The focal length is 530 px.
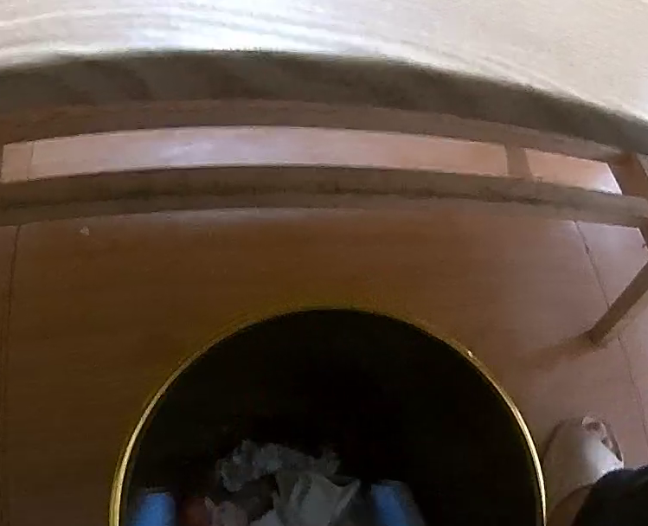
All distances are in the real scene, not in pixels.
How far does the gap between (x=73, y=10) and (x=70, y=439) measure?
1.439 feet

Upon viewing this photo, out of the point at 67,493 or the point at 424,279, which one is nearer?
the point at 67,493

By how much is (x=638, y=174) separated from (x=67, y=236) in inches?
25.91

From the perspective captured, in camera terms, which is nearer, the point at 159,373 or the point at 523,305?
the point at 159,373

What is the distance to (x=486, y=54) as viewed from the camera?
0.496 feet

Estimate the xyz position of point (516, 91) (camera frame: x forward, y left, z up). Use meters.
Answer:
(0.148, -0.058, 0.053)

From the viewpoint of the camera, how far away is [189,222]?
0.601 m

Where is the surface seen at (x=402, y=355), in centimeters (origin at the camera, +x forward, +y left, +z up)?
(32.6, -4.9, -5.6)

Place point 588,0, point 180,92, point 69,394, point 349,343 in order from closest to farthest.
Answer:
point 180,92
point 588,0
point 349,343
point 69,394

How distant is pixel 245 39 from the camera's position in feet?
0.414

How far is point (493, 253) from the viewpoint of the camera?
0.692 m

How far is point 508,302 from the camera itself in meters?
0.658

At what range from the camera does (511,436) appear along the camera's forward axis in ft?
0.957

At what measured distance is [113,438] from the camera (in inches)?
18.08

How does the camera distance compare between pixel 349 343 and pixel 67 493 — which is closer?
pixel 349 343

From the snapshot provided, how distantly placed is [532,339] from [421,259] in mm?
175

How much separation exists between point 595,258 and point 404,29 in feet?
2.364

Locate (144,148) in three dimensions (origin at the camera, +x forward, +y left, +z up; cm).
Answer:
(64.4, 22.2, 15.3)

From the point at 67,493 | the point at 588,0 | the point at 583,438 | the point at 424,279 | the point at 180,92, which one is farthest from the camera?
the point at 424,279

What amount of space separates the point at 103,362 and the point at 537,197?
0.447m

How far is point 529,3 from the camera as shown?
187 mm

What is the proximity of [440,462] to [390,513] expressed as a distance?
0.284 meters

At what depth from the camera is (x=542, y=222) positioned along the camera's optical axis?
0.750m
